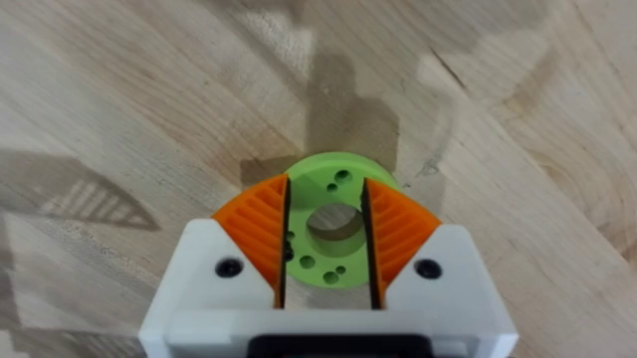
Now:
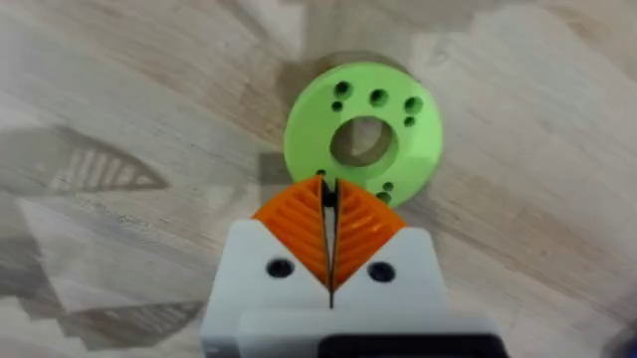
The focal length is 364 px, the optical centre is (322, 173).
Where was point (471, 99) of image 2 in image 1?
[450, 209]
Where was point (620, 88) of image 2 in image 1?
[577, 224]
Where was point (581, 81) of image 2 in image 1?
[546, 212]
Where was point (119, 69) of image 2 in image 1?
[141, 121]
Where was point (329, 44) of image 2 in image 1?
[337, 140]
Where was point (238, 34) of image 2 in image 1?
[257, 115]
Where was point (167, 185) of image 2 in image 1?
[158, 228]
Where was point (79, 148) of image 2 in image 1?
[82, 180]
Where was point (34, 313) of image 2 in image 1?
out of view
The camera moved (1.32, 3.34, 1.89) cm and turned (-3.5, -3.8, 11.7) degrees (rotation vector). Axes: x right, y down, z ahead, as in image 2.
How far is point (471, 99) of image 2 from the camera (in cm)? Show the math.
Match in image 1: (450, 209)
Lens distortion: small
With the camera's turn undone = (450, 209) rotated by (3.5, 3.8, -11.7) degrees = (480, 158)
Parallax in y = 158 - 99 = 59 px
Pixels from centre = 158 - 173 = -15 px
Depth = (focal length * move down - pixels from centre * move ahead) / parallax = (364 * 3.34 - (-15) * 1.89) / 59 = (1215.76 - (-28.35)) / 59 = 1244.11 / 59 = 21.1 cm
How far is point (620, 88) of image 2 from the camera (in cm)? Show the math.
Match in image 1: (577, 224)
Lens distortion: small
With the camera's turn undone = (577, 224) rotated by (3.5, 3.8, -11.7) degrees = (617, 146)
Parallax in y = 146 - 88 = 58 px
Pixels from centre = 146 - 173 = -27 px
Depth = (focal length * move down - pixels from centre * move ahead) / parallax = (364 * 3.34 - (-27) * 1.89) / 58 = (1215.76 - (-51.03)) / 58 = 1266.79 / 58 = 21.8 cm
